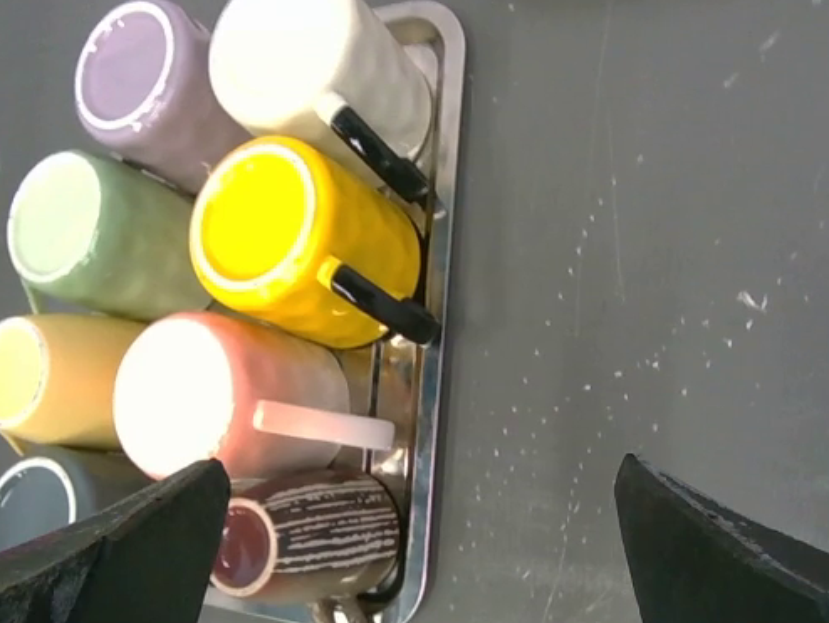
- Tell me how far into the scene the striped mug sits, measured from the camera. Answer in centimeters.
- 28.6 centimetres
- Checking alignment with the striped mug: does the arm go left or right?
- left
